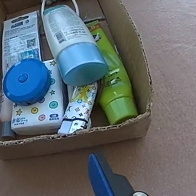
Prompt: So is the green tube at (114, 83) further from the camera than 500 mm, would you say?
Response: Nope

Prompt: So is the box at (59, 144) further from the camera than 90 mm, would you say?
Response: Yep

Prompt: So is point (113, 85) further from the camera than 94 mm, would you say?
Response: Yep

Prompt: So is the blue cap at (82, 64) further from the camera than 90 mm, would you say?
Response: Yep

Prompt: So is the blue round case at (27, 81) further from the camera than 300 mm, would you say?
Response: Nope

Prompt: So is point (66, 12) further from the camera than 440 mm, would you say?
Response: Nope

